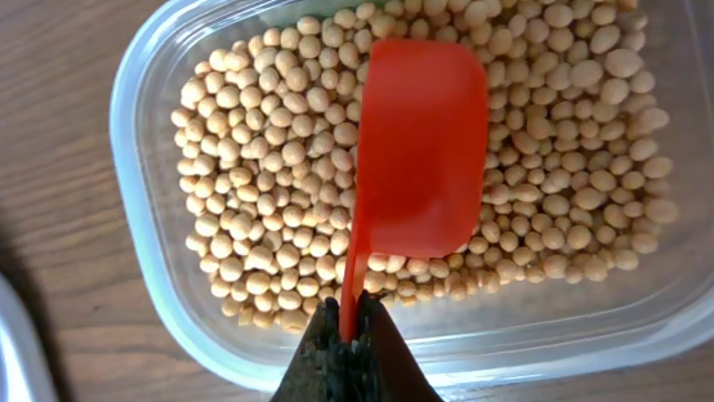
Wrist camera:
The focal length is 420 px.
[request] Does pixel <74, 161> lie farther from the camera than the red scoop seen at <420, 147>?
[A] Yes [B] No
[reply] A
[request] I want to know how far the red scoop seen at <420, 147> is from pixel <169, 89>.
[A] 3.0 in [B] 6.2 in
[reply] A
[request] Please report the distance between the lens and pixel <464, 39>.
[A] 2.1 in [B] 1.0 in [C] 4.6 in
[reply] C
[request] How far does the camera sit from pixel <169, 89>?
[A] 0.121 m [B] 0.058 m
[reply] A
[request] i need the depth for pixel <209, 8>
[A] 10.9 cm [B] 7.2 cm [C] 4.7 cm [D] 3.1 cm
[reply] A
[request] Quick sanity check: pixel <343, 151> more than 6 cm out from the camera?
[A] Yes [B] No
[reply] A
